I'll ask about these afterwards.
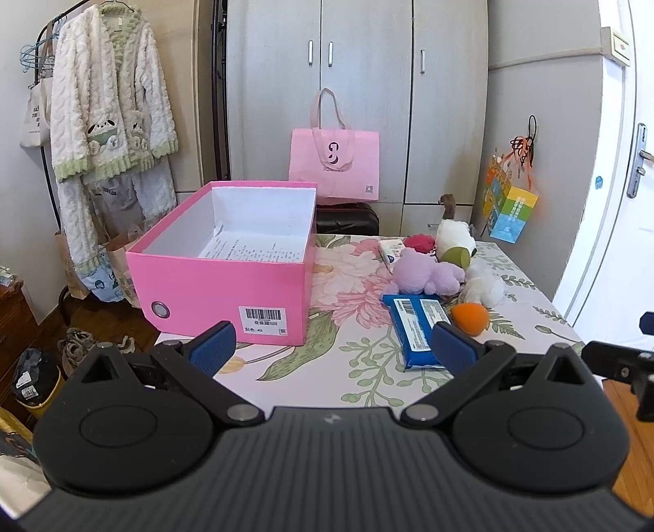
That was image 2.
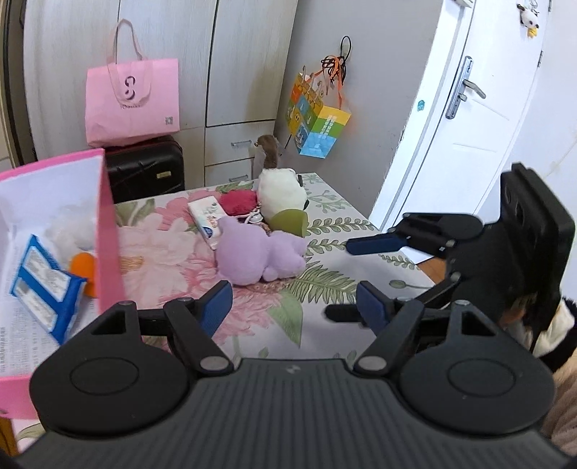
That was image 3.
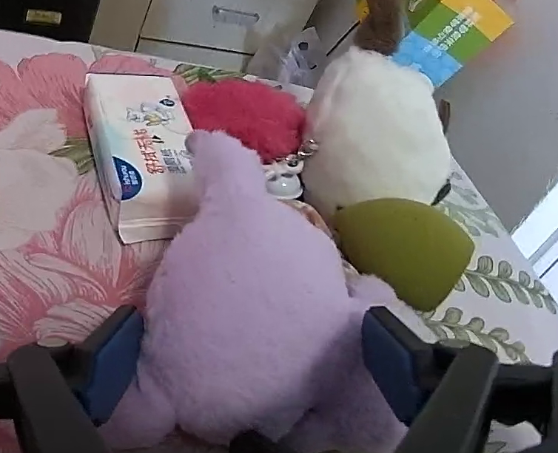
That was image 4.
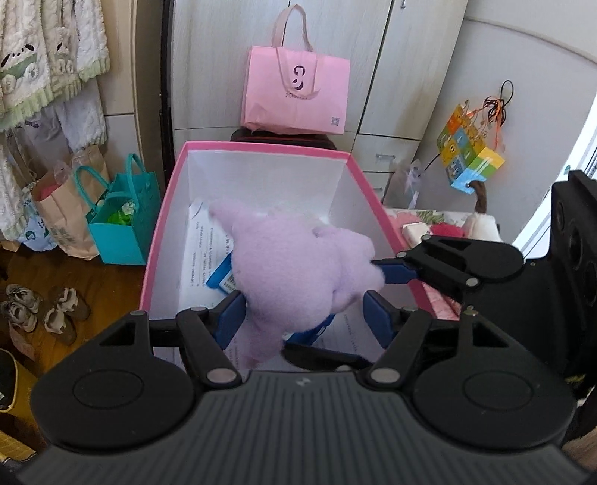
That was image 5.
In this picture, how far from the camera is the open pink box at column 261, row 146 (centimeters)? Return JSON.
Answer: {"result_cm": 31.4}
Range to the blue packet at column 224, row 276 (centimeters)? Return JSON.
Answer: {"result_cm": 27.5}
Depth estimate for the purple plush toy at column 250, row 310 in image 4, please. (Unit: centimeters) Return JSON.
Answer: {"result_cm": 14.5}
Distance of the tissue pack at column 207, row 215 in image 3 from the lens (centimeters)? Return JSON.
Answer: {"result_cm": 35.6}
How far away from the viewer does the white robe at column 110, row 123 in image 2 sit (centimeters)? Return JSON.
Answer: {"result_cm": 73.9}
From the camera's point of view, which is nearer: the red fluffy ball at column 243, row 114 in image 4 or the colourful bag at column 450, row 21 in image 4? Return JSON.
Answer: {"result": "red fluffy ball"}
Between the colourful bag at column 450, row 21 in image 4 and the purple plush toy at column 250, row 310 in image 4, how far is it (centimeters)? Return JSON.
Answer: {"result_cm": 63.6}
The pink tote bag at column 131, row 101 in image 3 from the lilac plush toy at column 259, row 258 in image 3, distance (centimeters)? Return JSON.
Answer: {"result_cm": 72.3}
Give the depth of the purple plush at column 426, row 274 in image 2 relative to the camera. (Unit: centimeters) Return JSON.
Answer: {"result_cm": 39.9}
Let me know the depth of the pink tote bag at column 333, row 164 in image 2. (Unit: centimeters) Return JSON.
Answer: {"result_cm": 103.3}
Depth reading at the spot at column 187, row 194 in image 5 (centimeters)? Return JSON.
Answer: {"result_cm": 32.3}
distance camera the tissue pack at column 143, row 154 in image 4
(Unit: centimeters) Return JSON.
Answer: {"result_cm": 20.9}
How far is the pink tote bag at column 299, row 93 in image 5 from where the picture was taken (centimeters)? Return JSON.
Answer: {"result_cm": 76.6}
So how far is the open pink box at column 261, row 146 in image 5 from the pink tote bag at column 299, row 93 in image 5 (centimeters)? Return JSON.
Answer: {"result_cm": 55.1}
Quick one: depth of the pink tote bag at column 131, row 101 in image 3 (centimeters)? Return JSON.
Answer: {"result_cm": 66.3}
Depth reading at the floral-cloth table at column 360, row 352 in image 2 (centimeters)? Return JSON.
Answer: {"result_cm": 32.8}
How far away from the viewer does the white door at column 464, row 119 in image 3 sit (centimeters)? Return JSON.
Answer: {"result_cm": 73.9}
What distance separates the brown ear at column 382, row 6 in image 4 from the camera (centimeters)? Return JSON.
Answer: {"result_cm": 23.7}
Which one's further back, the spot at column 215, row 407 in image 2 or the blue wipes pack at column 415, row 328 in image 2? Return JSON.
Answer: {"result": "blue wipes pack at column 415, row 328 in image 2"}
